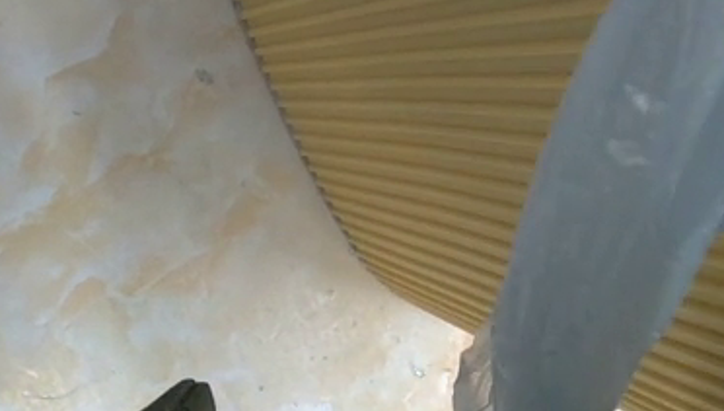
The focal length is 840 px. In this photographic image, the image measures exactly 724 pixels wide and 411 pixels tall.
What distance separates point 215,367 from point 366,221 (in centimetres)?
6.4

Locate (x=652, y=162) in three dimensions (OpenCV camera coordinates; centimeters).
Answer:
(2.8, -0.4, 8.3)

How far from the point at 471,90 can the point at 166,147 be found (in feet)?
0.360

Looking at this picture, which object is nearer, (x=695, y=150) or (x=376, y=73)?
(x=695, y=150)

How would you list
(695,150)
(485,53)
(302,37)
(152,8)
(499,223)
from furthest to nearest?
(152,8), (302,37), (499,223), (485,53), (695,150)

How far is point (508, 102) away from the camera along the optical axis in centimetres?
14.9

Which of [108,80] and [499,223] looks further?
[108,80]

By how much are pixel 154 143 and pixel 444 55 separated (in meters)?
0.106

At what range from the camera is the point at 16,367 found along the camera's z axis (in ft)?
0.725

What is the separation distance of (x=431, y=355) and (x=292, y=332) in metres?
0.053

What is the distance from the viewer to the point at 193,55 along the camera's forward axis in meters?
0.238

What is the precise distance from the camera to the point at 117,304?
0.233m

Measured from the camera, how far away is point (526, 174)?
0.154 m

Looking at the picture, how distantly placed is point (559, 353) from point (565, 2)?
5.8 centimetres

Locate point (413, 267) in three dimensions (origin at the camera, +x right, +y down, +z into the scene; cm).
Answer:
(1.4, 1.7, 22.9)

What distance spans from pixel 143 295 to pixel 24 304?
0.104 ft

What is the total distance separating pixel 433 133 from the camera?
17.5cm

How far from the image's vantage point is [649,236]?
0.278 feet

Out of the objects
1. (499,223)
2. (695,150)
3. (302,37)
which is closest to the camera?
(695,150)

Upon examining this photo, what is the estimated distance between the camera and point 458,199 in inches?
7.13

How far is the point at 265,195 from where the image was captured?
25.1 centimetres

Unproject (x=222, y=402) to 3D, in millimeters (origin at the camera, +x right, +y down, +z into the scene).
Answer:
(-42, 59, 249)
